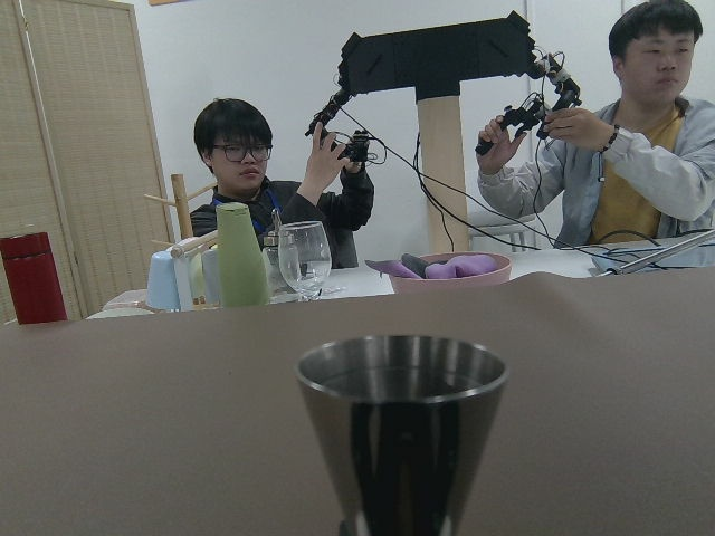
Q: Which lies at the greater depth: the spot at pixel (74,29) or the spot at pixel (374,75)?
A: The spot at pixel (74,29) is further away.
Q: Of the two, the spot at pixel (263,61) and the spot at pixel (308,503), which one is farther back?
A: It's the spot at pixel (263,61).
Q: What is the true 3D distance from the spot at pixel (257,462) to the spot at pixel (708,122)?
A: About 1367 mm apart.
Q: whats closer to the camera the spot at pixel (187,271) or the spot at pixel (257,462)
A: The spot at pixel (257,462) is the nearer one.
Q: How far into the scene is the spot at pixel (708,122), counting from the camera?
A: The spot at pixel (708,122) sits about 1235 mm away.
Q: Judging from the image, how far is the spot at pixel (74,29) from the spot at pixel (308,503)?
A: About 2045 mm apart.
